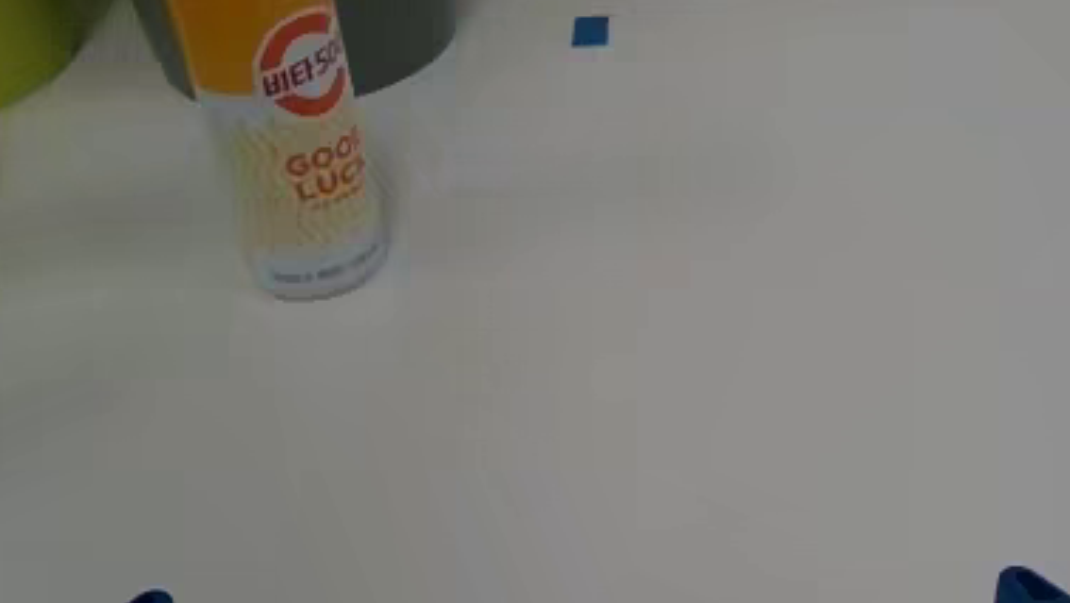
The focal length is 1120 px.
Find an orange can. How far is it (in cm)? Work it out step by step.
Location: (253, 15)
Opposite edges: (209, 117), (350, 82)
Size in the image = √((350 - 209)² + (117 - 82)²) = 145 px
Real size ≈ 4.8 cm
Distance = focal length · real size / size in the image = 1120 · 4.8 / 145 = 37.1 cm
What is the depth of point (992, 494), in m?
0.324
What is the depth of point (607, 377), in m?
0.375
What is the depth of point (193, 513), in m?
0.338
